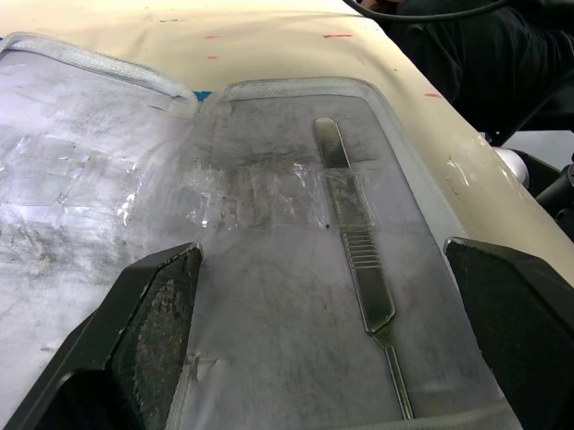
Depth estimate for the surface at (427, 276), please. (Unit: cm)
9.9
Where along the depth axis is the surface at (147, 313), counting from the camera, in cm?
6.5
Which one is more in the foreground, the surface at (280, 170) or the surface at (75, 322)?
surface at (75, 322)
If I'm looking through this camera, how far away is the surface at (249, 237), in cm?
10.7
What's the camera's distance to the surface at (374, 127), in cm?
15.2
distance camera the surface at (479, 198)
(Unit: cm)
13.5
